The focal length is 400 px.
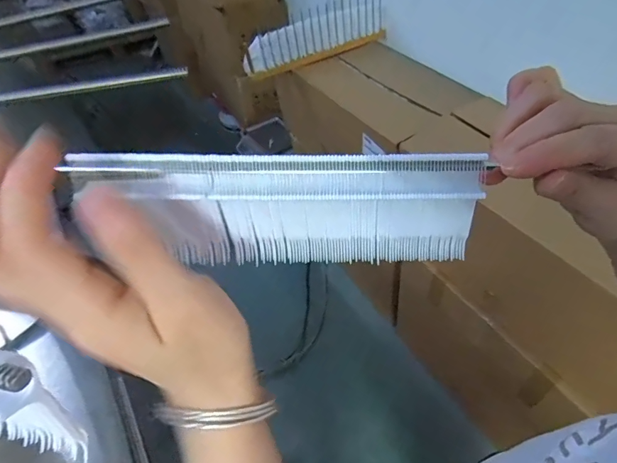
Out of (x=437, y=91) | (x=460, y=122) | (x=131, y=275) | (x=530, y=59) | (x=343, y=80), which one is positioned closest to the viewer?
(x=131, y=275)

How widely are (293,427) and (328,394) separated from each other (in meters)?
0.142

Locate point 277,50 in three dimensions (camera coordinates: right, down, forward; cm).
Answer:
(-9.0, -53.6, 118.9)

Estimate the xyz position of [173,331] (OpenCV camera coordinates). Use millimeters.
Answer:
(-55, 41, 169)

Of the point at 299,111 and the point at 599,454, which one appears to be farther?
the point at 299,111

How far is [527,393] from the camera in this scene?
35.86 inches

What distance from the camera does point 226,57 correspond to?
2.062 meters

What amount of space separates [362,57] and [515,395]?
1038 mm

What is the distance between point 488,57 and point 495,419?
896mm

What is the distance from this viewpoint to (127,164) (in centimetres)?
21.1

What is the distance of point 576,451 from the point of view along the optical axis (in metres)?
0.253

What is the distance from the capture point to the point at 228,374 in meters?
0.197

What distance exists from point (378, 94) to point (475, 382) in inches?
32.34

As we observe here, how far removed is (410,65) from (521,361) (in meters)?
0.880

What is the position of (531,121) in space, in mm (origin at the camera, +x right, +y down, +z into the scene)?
(115, -57, 194)

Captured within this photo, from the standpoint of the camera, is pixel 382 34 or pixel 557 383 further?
pixel 382 34

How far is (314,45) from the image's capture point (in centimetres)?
124.0

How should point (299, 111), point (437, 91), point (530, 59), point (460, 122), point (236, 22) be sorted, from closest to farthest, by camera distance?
point (530, 59)
point (460, 122)
point (437, 91)
point (299, 111)
point (236, 22)

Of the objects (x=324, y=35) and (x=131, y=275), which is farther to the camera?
(x=324, y=35)

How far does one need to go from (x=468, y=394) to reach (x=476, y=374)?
7.3cm

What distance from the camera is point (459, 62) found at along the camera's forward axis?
97.1 cm

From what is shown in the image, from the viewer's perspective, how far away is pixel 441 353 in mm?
1010

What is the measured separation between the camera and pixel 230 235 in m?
0.243
